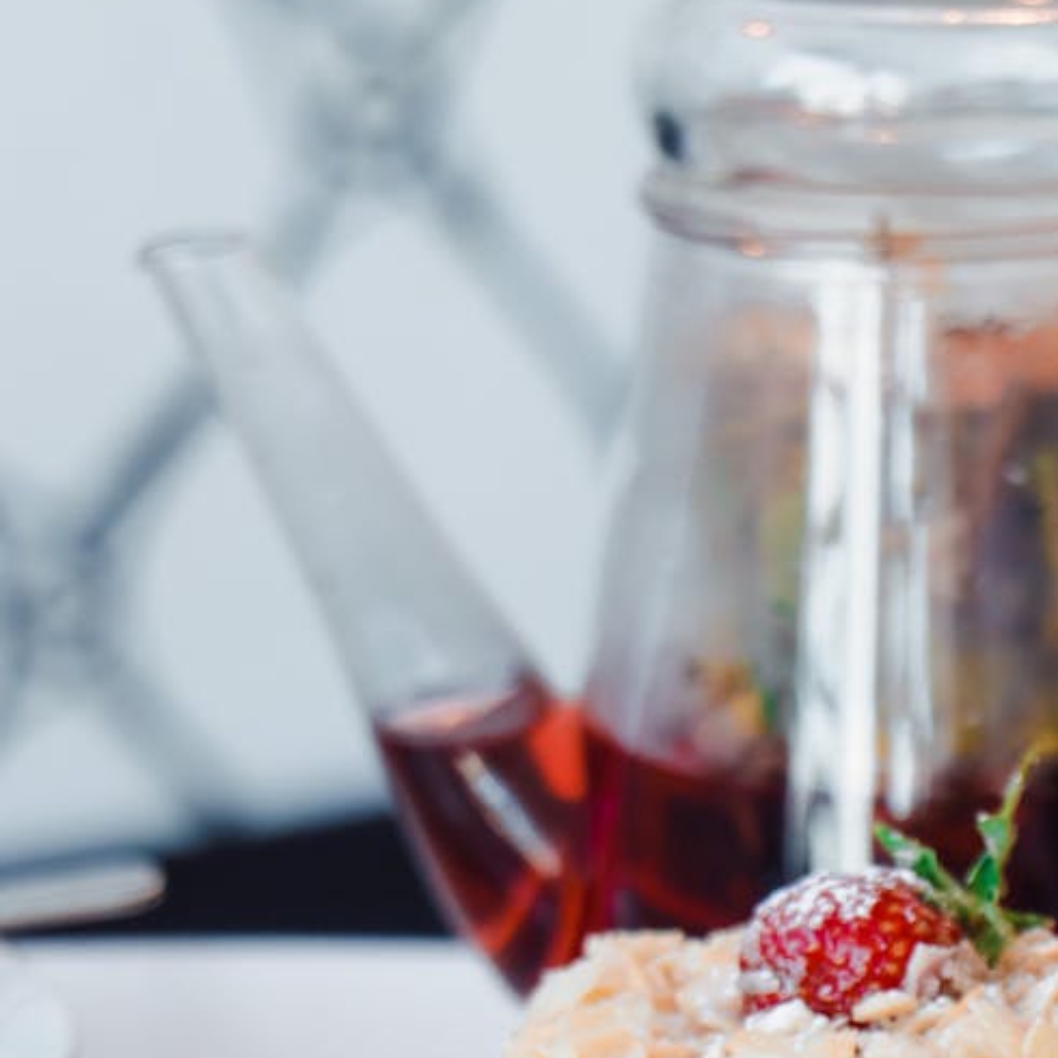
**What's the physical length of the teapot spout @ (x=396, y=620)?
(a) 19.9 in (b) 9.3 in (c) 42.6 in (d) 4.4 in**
(d) 4.4 in

